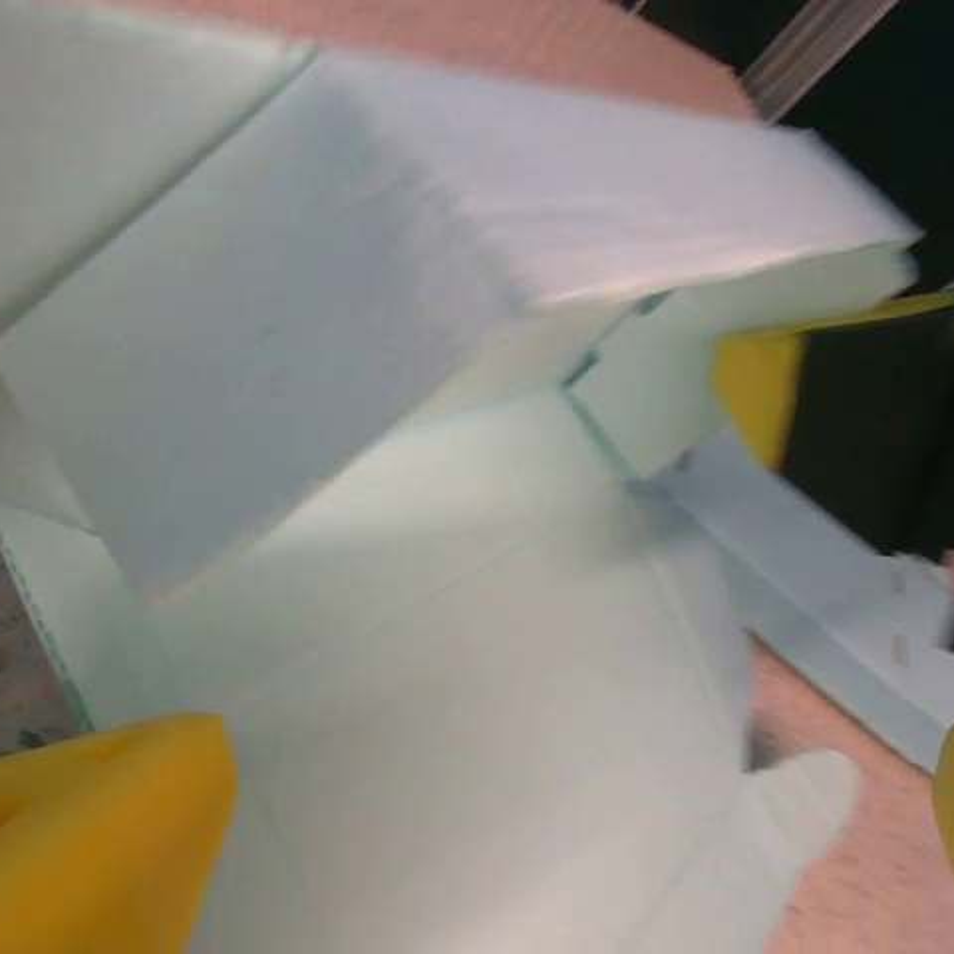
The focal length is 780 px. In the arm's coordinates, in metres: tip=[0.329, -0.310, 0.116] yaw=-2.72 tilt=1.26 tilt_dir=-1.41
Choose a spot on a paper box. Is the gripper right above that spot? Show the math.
Paper box: at (434, 656)
Spot straight below the gripper: (265, 900)
Error right in the picture: about 0.023 m
Error up in the picture: about 0.056 m
Picture right, in the arm's axes = (cos(yaw), sin(yaw)) = (cos(-2.72), sin(-2.72)) = (-0.912, -0.409)
Picture up, in the arm's axes = (-sin(yaw), cos(yaw)) = (0.409, -0.912)
Move = error right * picture right + error up * picture up = 0.023 * (-0.912, -0.409) + 0.056 * (0.409, -0.912) = (0.002, -0.060) m
Goal = tip + move = (0.329, -0.310) + (0.002, -0.060) = (0.331, -0.370) m
Distance to move = sqrt(0.002^2 + (-0.060)^2) = 0.060 m
Lined up (within 0.02 m)? 0.060 >= 0.02, so no
